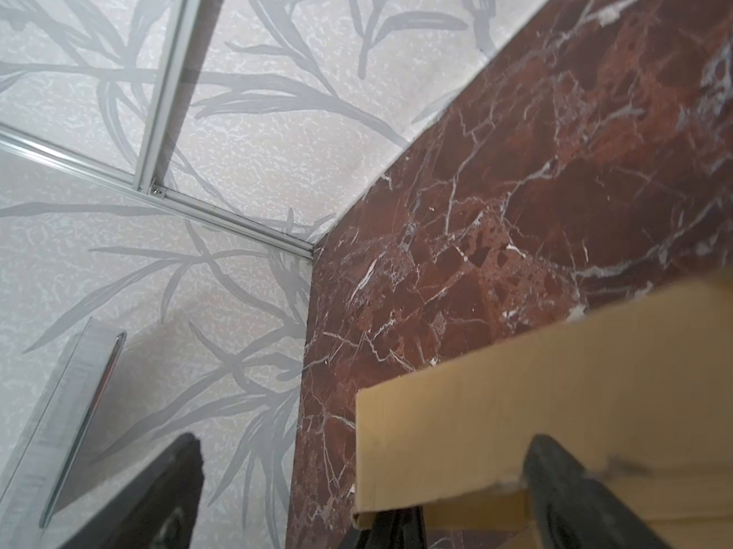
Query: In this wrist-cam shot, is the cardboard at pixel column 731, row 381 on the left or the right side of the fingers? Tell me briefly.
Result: Relative to my fingers, the cardboard at pixel column 731, row 381 is on my right.
